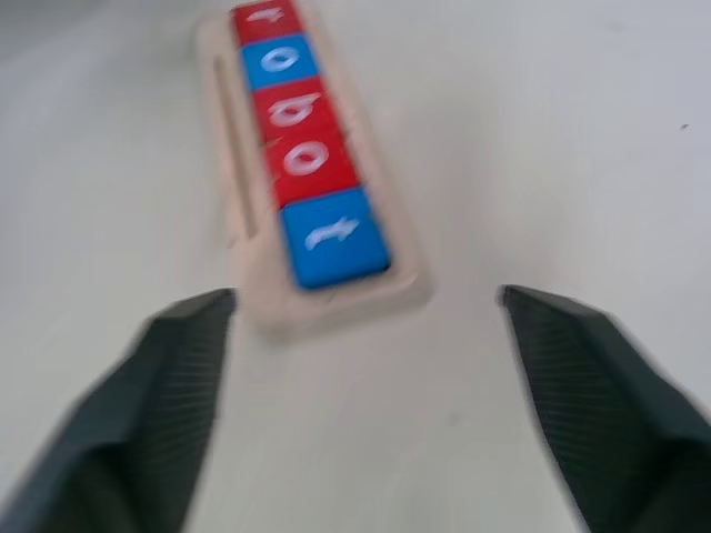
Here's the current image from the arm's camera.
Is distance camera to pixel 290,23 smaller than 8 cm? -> no
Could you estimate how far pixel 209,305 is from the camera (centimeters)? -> 8.8 cm
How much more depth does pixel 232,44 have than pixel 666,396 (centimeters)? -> 15.1 cm
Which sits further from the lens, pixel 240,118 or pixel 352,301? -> pixel 240,118
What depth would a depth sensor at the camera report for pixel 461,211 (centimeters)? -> 17.0 cm
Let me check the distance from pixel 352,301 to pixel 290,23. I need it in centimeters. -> 14.6 cm
